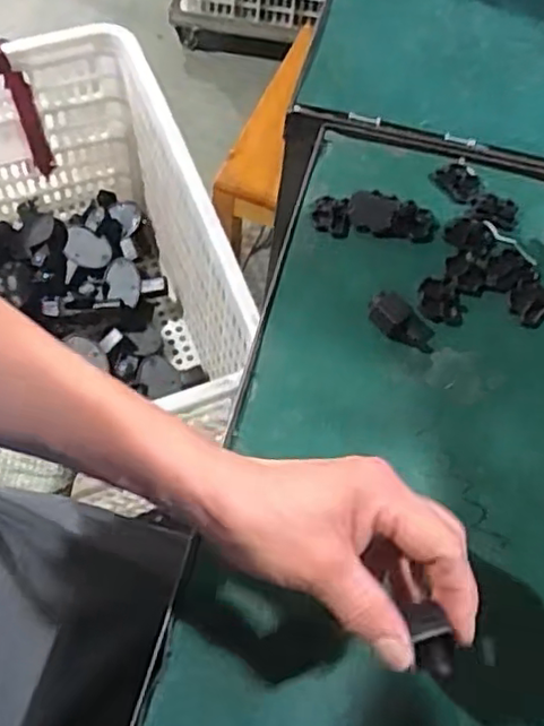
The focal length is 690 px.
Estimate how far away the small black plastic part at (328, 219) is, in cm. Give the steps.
Edges: (332, 196), (332, 236)
Real span ≈ 2.8 cm
Span in pixels = 236 − 196 = 40 px
Depth = focal length × real span / span in pixels = 690 × 2.8 / 40 = 48.3 cm
